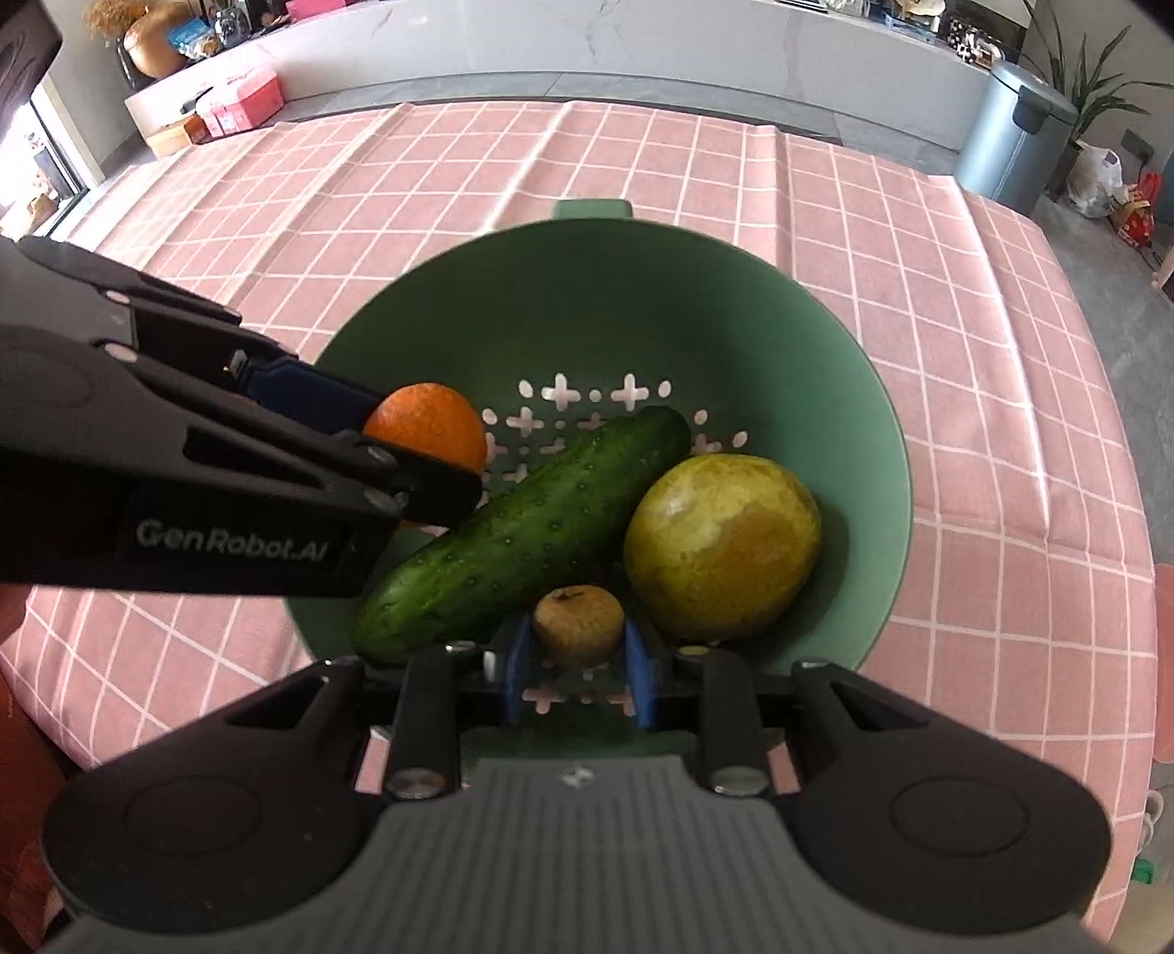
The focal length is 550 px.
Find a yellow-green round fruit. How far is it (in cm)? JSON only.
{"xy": [723, 538], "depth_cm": 15.6}
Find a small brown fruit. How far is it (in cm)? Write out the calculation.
Pixel: (577, 621)
Edges: (578, 585), (578, 668)
Size in pixels = 668 − 585 = 83 px
Actual size ≈ 2.3 cm
Depth = focal length × actual size / size in pixels = 550 × 2.3 / 83 = 15.2 cm
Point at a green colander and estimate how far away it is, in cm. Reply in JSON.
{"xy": [577, 319], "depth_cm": 22.4}
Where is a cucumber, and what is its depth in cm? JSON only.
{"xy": [544, 534], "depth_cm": 16.9}
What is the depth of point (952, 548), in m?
0.209
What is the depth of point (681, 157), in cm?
34.5
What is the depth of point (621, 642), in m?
0.143
